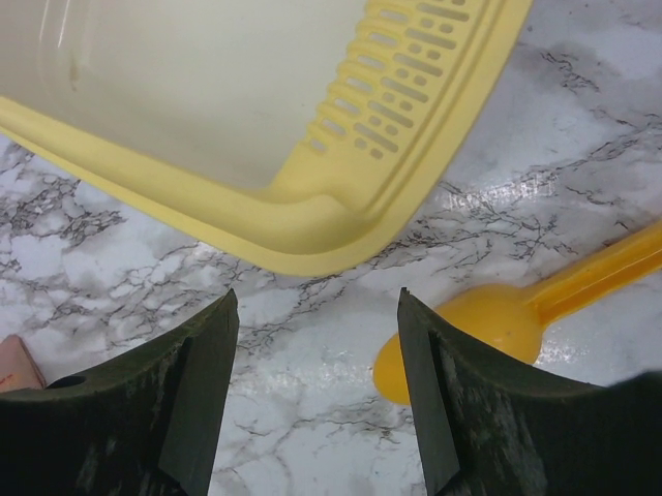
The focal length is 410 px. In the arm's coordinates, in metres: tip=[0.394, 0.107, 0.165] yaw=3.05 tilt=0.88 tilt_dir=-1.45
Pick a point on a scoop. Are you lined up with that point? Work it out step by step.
Scoop: at (507, 315)
Where the gripper would land, going straight down: (375, 273)
Error right in the image ≈ 0.083 m
Error up in the image ≈ -0.020 m
Image right, in the arm's axes = (cos(yaw), sin(yaw)) = (cos(3.05), sin(3.05)) = (-0.996, 0.091)
Image up, in the arm's axes = (-sin(yaw), cos(yaw)) = (-0.091, -0.996)
Move = error right · image right + error up · image up = 0.083 · (-0.996, 0.091) + (-0.020) · (-0.091, -0.996) = (-0.081, 0.027) m
Goal = tip + move = (0.394, 0.107) + (-0.081, 0.027) = (0.313, 0.134) m
Length of the move = √((-0.081)² + 0.027²) = 0.085 m
Lined up (within 0.02 m)? 0.085 ≥ 0.02, so no
